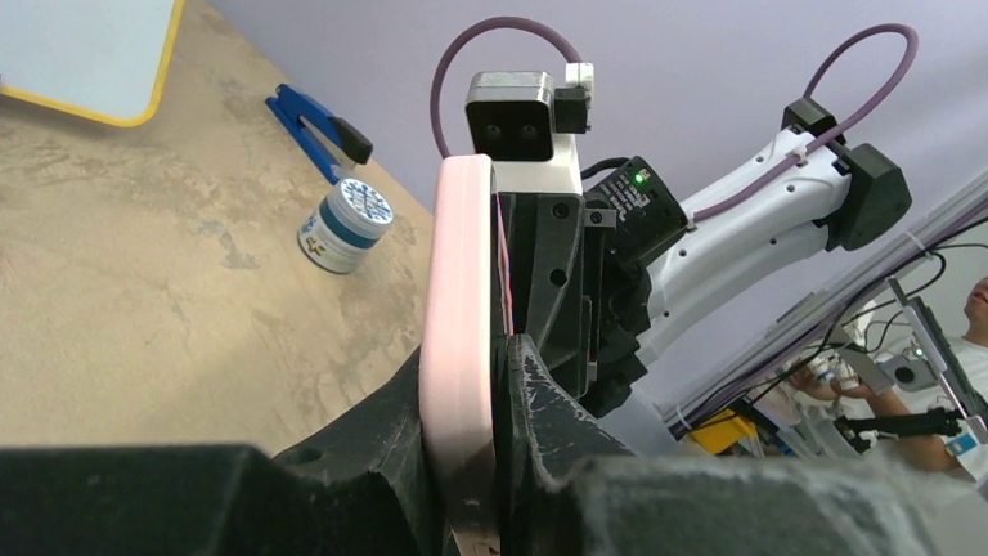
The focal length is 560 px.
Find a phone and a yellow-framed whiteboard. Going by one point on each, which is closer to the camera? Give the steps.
Phone: pixel (468, 299), depth ≈ 10.0 cm
Yellow-framed whiteboard: pixel (71, 1), depth ≈ 38.4 cm
Comparison: 10.0 < 38.4
Answer: phone
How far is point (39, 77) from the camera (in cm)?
37.8
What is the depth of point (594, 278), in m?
0.284
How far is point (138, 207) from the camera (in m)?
0.412
